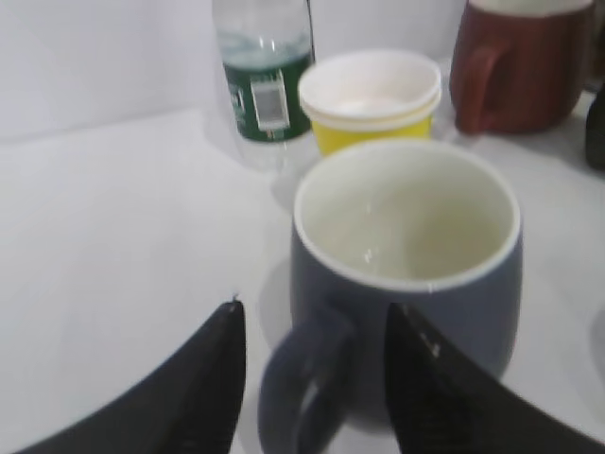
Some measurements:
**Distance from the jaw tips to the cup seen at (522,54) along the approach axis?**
213 millimeters

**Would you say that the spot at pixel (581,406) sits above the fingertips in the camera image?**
No

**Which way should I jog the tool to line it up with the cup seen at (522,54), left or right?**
Right

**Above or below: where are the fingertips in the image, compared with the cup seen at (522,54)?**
Below

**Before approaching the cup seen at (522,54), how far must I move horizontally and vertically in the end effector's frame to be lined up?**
Right: 134 millimeters, up: 62 millimeters

